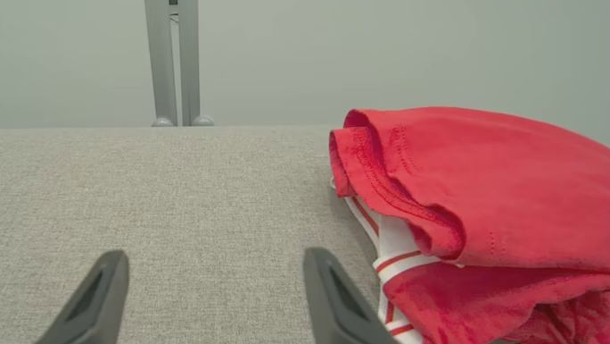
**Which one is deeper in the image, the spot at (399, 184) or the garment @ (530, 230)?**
The spot at (399, 184) is further away.

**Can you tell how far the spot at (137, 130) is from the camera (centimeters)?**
42.9 centimeters or so.

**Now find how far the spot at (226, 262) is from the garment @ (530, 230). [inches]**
The distance is about 6.0 inches.

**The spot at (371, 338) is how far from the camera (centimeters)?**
The depth is 8.1 centimeters.

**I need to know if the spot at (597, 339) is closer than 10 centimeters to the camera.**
No

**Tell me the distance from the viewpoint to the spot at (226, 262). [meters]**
The depth is 0.259 meters.

